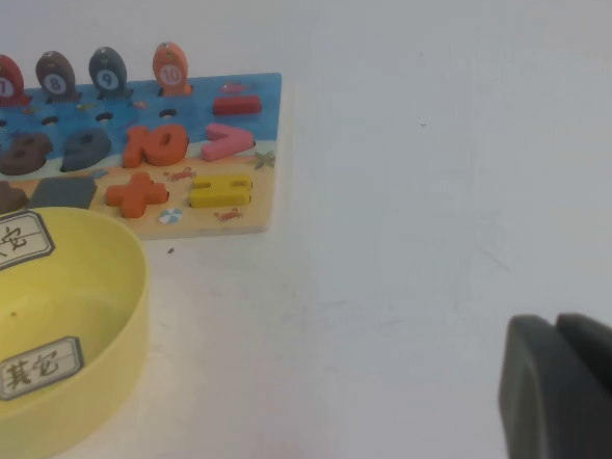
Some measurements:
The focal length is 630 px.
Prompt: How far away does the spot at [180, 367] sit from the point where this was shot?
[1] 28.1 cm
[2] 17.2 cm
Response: [1] 28.1 cm

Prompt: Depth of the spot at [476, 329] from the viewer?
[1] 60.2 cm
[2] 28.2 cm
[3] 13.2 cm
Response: [2] 28.2 cm

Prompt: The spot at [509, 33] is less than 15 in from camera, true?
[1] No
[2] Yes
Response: [1] No

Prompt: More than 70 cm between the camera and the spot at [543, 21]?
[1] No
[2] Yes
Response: [1] No

